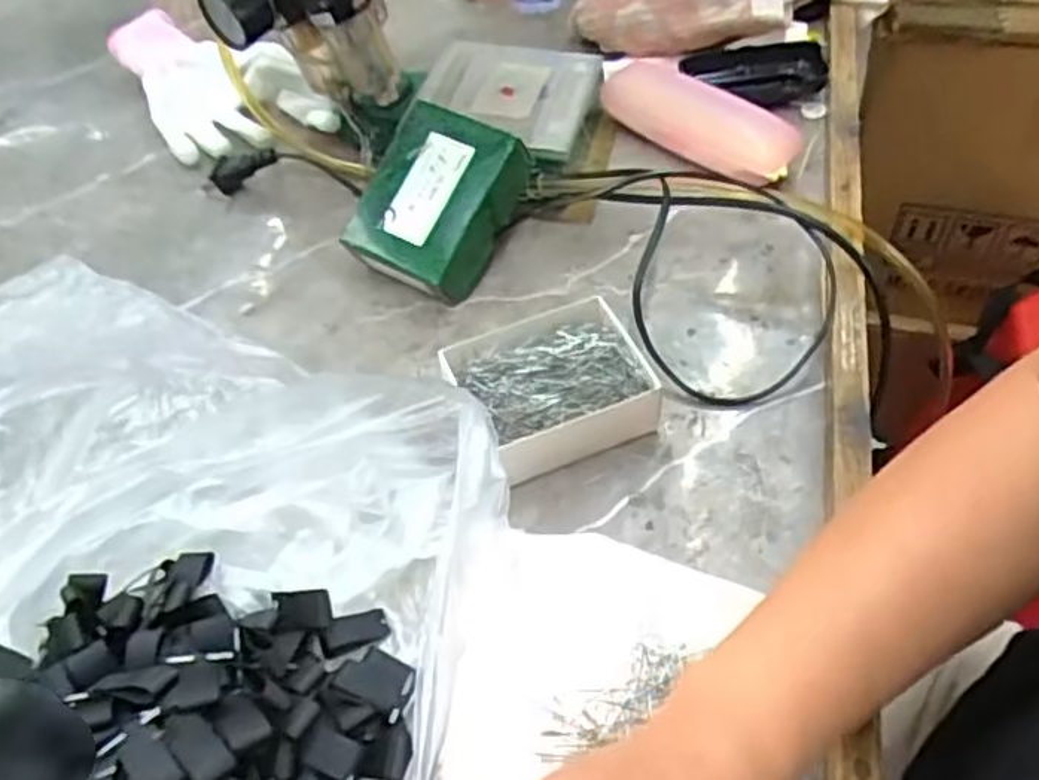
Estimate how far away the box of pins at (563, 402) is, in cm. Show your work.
Edge pixels: (448, 383), (618, 317)
Real size: about 10.1 cm
Size in the image = sqrt((618 - 448)^2 + (383 - 317)^2) = 182 px
Focal length: about 880 px
Distance from the camera = focal length * real size / size in the image = 880 * 10.1 / 182 = 48.8 cm
